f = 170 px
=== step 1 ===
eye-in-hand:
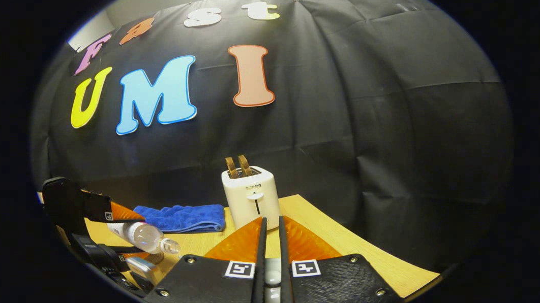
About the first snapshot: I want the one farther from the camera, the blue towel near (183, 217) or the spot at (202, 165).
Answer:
the spot at (202, 165)
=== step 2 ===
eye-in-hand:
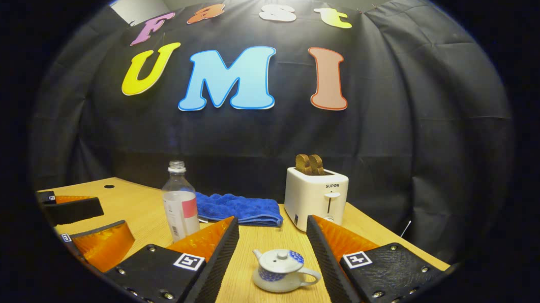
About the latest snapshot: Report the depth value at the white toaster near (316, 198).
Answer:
325 mm
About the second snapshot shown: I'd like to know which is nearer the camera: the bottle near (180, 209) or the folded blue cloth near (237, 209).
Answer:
the bottle
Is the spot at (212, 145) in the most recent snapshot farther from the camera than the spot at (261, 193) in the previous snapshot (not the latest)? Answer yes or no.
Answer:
yes
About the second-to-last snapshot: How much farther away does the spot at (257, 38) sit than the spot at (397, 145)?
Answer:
188 mm
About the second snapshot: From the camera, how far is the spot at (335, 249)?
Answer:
82 mm
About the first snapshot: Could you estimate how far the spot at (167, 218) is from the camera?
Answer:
368 mm
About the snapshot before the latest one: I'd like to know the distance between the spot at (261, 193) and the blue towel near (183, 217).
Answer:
259 mm
